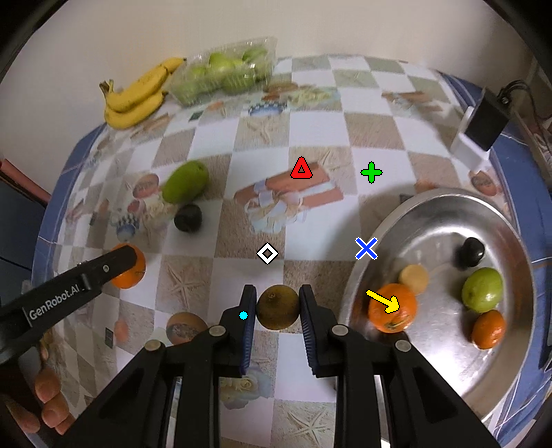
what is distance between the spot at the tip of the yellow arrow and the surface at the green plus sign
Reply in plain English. The spot at the tip of the yellow arrow and the surface at the green plus sign sit about 13.0 centimeters from each other.
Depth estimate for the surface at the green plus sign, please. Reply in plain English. The camera's distance to the surface at the green plus sign comes out to 18.6 centimeters.
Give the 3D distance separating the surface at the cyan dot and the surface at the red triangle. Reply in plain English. The real-world distance between the surface at the cyan dot and the surface at the red triangle is approximately 15.9 centimeters.
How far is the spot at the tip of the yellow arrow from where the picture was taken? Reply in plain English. The camera sees the spot at the tip of the yellow arrow at a depth of 11.8 centimeters.
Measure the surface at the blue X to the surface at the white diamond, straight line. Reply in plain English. The straight-line distance between the surface at the blue X and the surface at the white diamond is 8.4 centimeters.
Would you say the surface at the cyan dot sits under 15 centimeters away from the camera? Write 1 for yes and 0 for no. 1
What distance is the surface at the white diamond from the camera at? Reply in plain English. The scene depth at the surface at the white diamond is 18.3 centimeters.
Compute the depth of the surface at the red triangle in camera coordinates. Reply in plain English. The distance from the camera to the surface at the red triangle is 20.3 centimeters.
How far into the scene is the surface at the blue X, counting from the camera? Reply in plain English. Along the camera's viewing axis, the surface at the blue X is 13.6 centimeters out.
